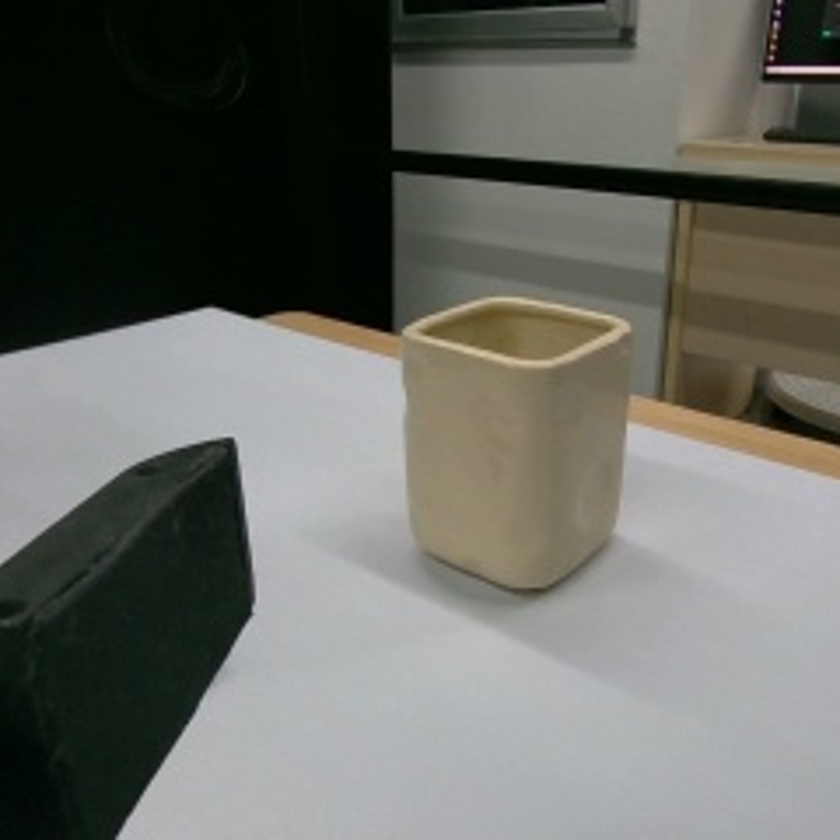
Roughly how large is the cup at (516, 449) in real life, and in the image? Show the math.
True size ≈ 13.3 cm
Edge pixels: (516, 299), (516, 589)
Apparent size = 589 - 299 = 290 px
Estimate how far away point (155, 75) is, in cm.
141.4
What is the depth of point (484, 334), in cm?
35.5
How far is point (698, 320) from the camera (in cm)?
159.7
